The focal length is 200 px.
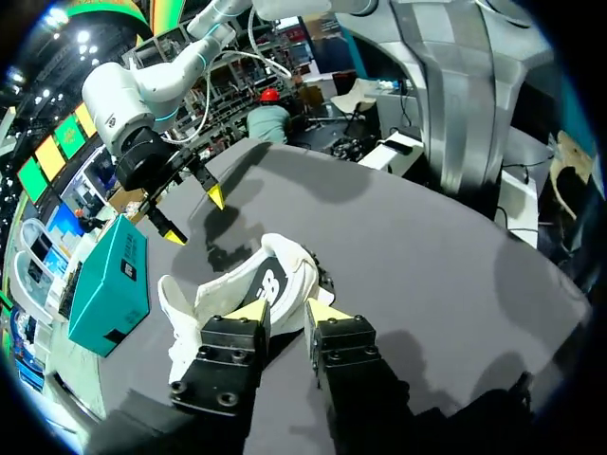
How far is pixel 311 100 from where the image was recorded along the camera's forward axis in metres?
2.982

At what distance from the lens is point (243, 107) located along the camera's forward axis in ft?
6.835

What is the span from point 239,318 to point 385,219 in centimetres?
29.9

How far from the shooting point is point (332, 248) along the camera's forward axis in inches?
12.52

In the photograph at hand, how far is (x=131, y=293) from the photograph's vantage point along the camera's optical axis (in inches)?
12.95

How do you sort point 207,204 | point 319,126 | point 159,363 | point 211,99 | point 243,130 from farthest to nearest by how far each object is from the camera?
point 319,126
point 243,130
point 211,99
point 207,204
point 159,363

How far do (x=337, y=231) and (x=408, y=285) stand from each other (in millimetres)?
151

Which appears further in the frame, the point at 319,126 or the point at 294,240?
the point at 319,126

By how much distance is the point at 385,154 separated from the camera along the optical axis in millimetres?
803

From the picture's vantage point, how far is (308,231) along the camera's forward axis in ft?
1.183

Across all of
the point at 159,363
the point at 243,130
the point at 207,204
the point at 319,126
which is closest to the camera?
the point at 159,363

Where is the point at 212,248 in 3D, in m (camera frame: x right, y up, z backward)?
(-0.187, -0.050, -0.423)

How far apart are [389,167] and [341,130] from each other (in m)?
1.927

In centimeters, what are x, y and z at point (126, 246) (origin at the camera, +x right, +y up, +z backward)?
(-49.4, -5.9, -42.7)

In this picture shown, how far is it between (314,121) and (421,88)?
2594mm

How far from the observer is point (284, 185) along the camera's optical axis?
1.607 ft

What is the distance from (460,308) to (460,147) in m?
0.493

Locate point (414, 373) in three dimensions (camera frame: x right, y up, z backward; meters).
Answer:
(0.137, -0.169, -0.155)

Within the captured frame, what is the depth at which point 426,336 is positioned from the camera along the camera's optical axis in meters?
0.178

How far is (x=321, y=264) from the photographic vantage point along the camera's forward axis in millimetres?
305

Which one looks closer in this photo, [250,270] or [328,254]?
[250,270]

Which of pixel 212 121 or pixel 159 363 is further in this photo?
pixel 212 121

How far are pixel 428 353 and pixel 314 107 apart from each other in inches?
140.63
